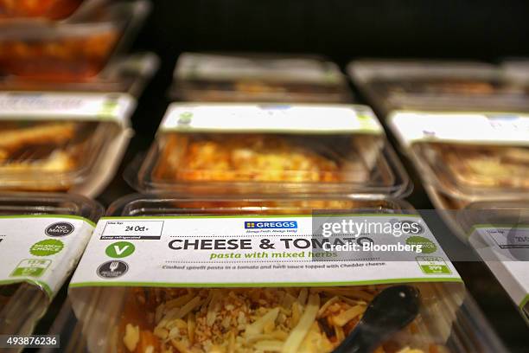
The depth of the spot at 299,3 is 59.8 centimeters.
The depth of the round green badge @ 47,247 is 35.6 centimeters.
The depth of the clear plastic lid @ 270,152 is 47.9 centimeters.
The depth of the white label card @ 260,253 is 35.2 centimeters.
